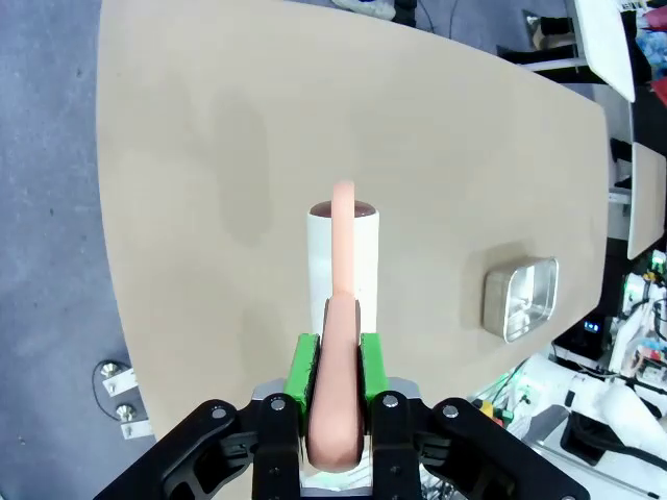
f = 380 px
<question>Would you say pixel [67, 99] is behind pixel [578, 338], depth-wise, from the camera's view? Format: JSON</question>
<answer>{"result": false}</answer>
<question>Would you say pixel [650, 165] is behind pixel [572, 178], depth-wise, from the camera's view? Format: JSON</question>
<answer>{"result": true}</answer>
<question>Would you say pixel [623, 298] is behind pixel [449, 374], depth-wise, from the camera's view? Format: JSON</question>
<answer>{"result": true}</answer>
